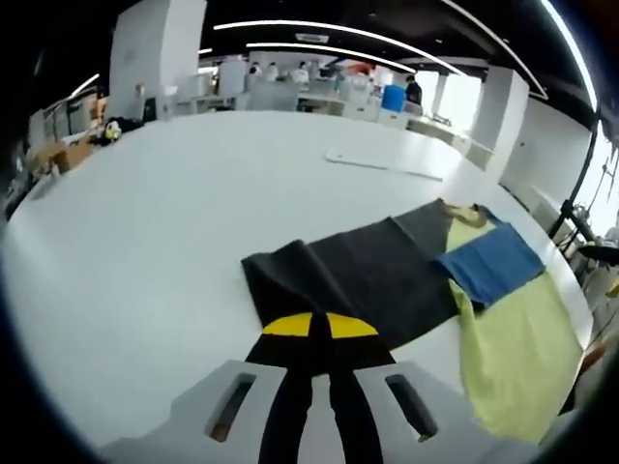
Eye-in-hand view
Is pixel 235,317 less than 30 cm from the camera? Yes
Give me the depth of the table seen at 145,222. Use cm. 18.9
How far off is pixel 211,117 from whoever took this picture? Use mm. 677
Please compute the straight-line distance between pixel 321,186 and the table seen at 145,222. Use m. 0.251
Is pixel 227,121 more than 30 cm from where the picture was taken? Yes
